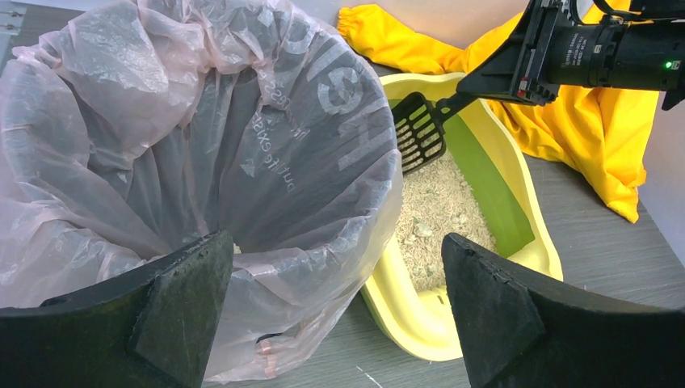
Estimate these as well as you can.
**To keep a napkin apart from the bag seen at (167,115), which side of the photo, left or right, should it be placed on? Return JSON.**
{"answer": "right"}

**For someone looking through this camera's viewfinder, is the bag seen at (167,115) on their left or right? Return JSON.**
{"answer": "left"}

